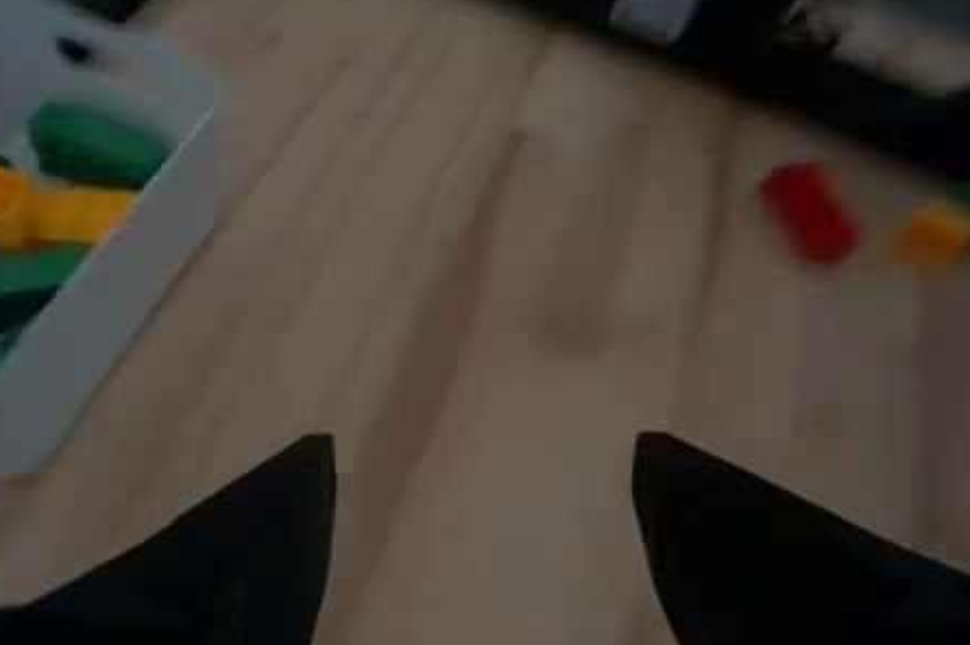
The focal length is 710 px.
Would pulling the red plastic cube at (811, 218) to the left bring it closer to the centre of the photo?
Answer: yes
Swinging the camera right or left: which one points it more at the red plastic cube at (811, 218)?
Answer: right
